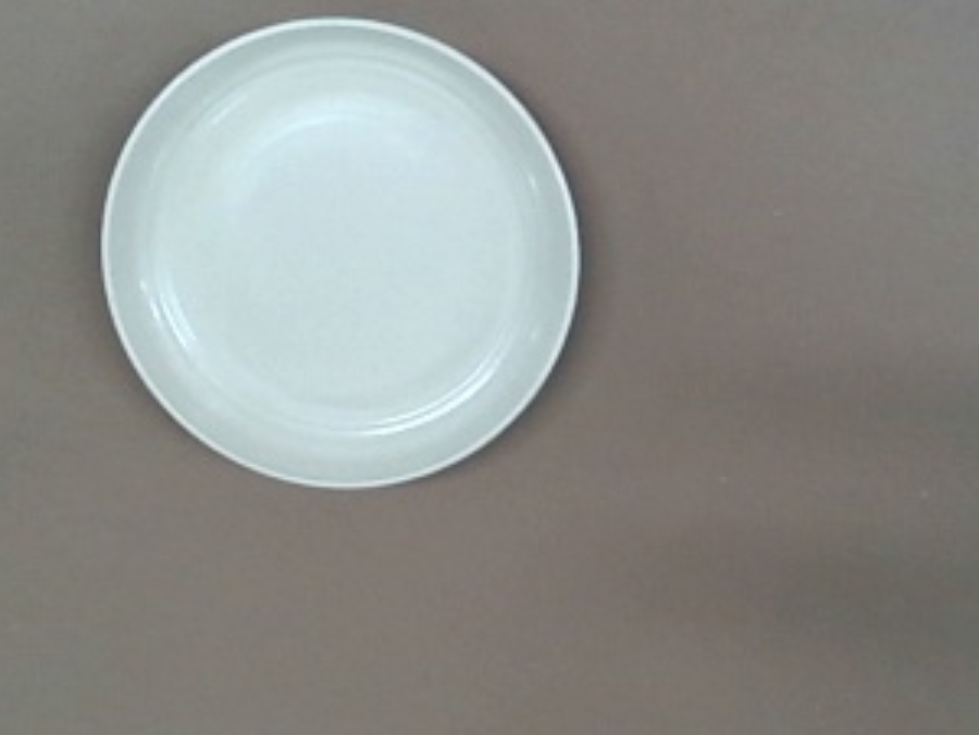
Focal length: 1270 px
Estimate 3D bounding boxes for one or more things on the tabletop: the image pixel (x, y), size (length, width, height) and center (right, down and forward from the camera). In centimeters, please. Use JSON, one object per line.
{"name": "white plate", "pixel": [337, 253], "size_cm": [19.5, 19.4, 1.9], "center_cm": [-6.3, -4.6, 54.4]}

